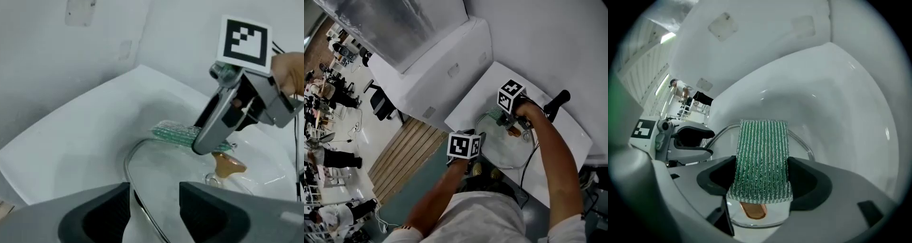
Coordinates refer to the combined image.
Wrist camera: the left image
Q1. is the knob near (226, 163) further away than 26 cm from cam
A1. Nope

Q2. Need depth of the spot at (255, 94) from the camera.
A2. Looks like 12.5 cm.

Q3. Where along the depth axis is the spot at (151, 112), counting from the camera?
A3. I'd estimate 27.0 cm.

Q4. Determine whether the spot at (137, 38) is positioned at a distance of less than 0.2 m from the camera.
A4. Nope

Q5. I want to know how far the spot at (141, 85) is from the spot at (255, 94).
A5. roughly 23.2 cm

